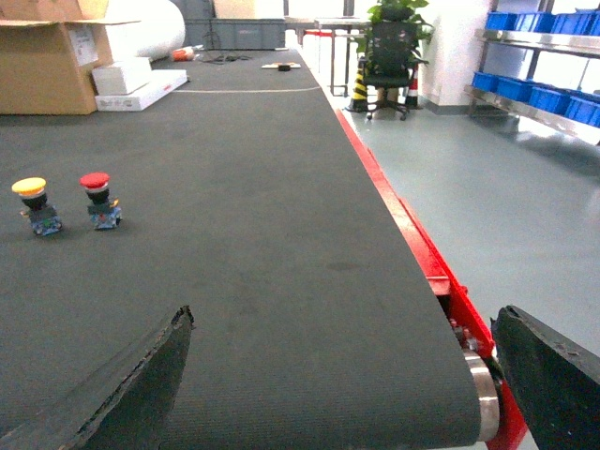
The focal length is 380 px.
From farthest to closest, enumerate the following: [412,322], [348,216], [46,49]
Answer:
[46,49]
[348,216]
[412,322]

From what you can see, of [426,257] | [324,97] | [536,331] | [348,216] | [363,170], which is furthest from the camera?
[324,97]

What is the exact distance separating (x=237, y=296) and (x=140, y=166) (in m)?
0.500

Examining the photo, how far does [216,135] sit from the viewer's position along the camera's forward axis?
3.201 feet

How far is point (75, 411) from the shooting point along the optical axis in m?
0.065

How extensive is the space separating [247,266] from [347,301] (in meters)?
0.137

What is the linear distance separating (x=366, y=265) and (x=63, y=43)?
3.546 ft

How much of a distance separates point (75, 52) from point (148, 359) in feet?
4.185

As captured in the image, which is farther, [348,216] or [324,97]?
[324,97]

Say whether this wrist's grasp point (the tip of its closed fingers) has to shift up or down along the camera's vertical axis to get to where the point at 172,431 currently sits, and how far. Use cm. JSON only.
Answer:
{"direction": "down", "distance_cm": 14.4}

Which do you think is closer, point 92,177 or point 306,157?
point 92,177

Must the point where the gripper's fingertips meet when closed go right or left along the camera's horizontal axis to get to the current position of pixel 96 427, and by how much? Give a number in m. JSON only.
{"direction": "left", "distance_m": 0.044}

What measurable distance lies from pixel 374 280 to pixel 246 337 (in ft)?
0.560

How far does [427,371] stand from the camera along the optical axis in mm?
354

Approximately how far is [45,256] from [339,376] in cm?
41.9

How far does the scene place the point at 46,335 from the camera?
1.259 ft

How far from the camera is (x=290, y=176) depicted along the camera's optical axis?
750 millimetres

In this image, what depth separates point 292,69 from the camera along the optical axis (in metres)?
1.942

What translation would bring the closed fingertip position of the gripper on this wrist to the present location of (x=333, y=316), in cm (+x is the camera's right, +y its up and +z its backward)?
(2.1, -6.6, -30.6)

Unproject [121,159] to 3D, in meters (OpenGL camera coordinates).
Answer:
(-0.405, 0.165, -0.824)

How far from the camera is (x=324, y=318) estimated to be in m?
0.404

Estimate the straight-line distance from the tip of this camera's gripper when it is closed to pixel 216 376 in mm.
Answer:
282

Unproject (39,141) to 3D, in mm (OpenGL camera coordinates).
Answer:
(-657, 232, -925)

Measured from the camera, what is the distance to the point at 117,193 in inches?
26.28

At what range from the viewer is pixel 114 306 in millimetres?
418

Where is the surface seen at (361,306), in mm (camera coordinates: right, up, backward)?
(62, -80, -420)
